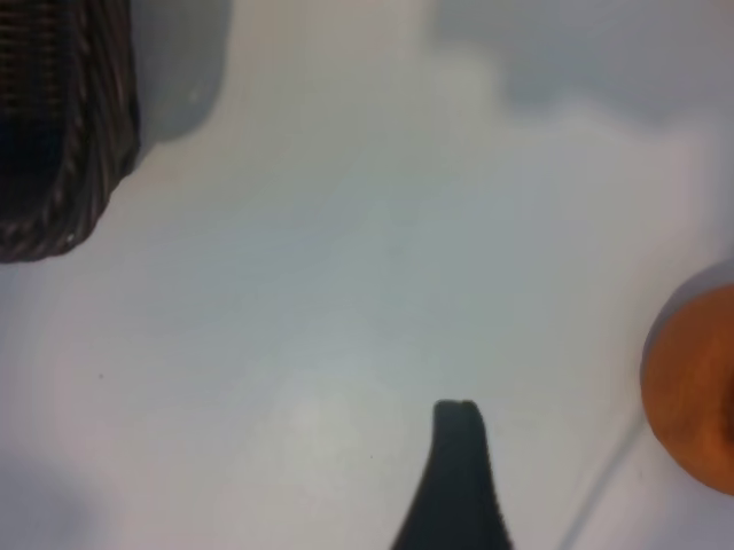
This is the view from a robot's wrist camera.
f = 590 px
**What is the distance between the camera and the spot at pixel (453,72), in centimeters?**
Around 31.7 centimeters

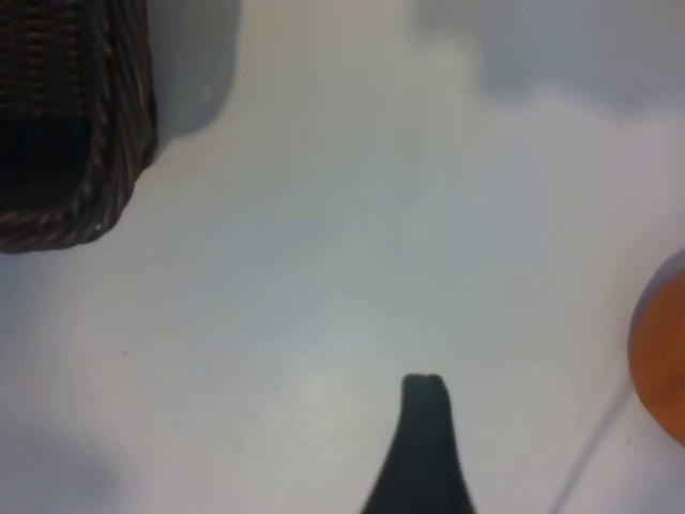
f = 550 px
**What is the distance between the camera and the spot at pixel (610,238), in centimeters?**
Around 31.3 centimeters

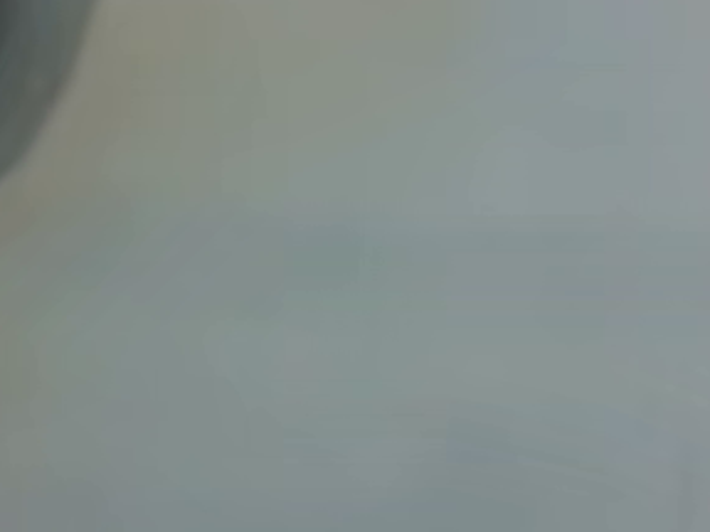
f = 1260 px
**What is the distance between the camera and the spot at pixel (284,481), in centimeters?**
Around 34.5 centimeters

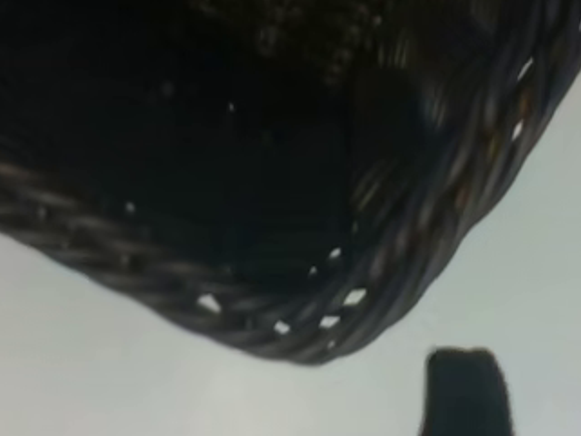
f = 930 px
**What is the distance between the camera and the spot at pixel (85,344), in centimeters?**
Around 33.6 centimeters

